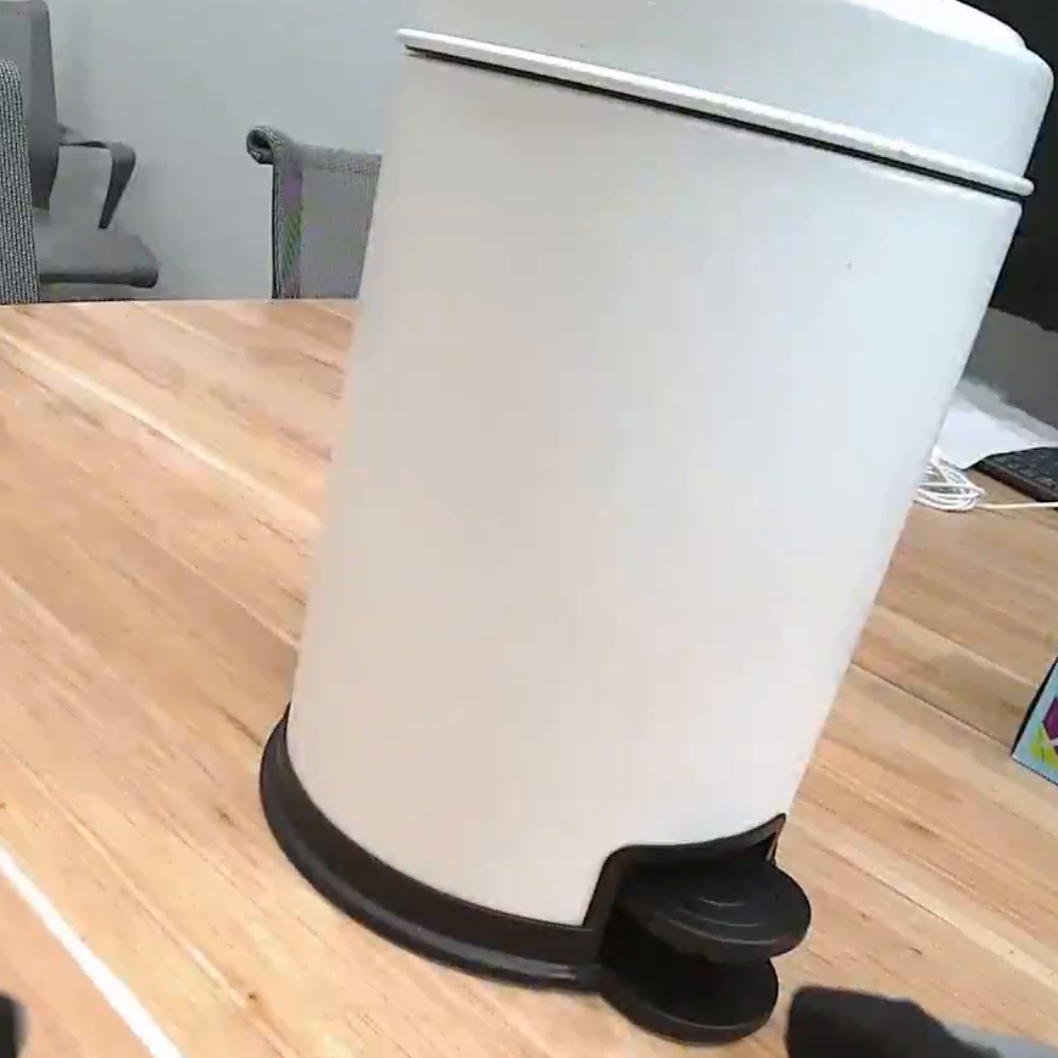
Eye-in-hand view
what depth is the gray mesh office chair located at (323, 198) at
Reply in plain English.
Roughly 1.142 metres from the viewpoint.
